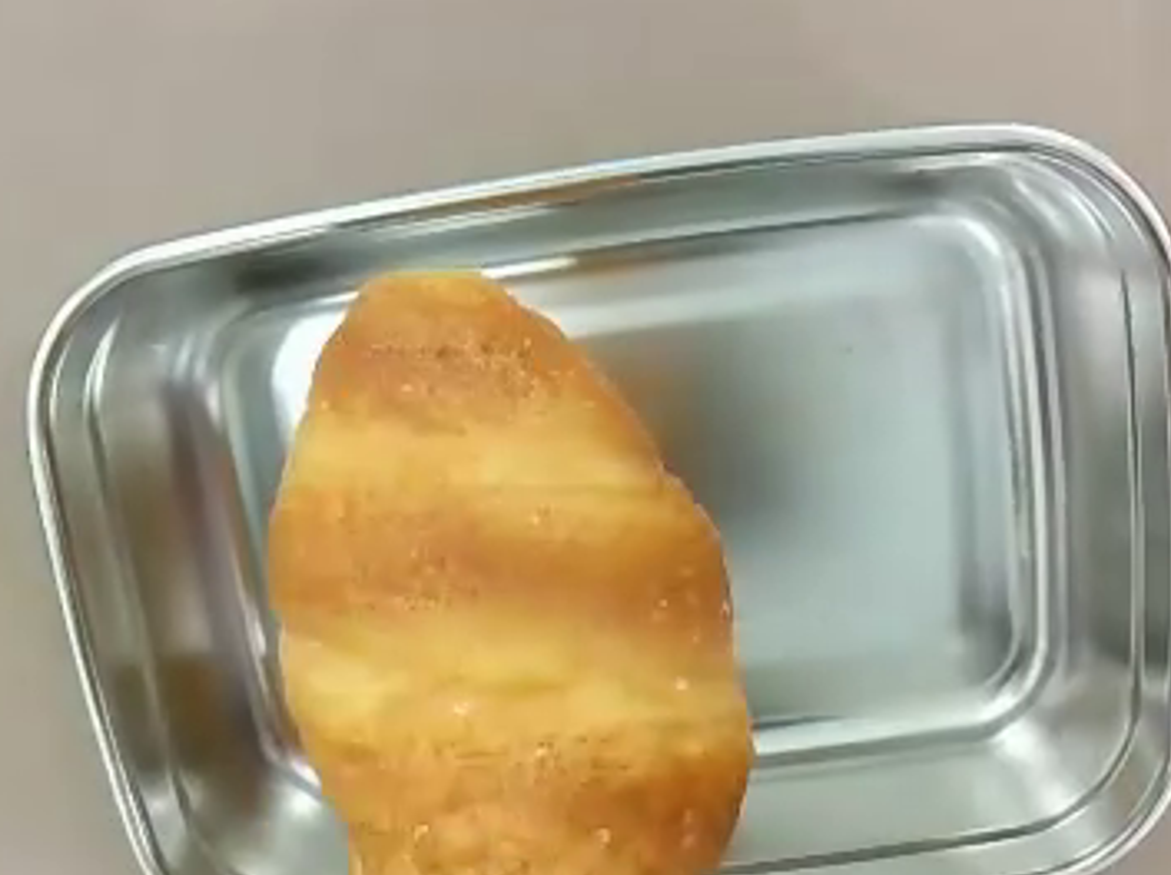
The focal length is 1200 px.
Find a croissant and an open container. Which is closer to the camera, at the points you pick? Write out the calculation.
Croissant: at (505, 671), depth ≈ 10.6 cm
Open container: at (930, 468), depth ≈ 22.7 cm
Depths: 10.6 < 22.7
Answer: croissant
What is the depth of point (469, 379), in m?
0.11
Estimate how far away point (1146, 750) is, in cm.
18.7
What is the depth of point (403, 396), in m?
0.11
